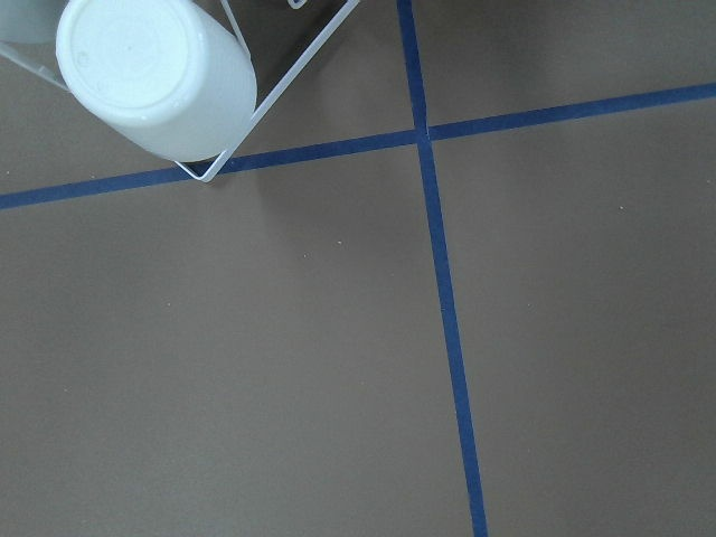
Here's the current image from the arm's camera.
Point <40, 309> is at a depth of 38.5 centimeters.
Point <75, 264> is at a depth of 38.3 centimeters.
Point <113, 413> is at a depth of 38.7 centimeters.
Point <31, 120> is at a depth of 37.9 centimeters.
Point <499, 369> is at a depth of 37.4 centimeters.
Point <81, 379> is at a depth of 38.7 centimeters.
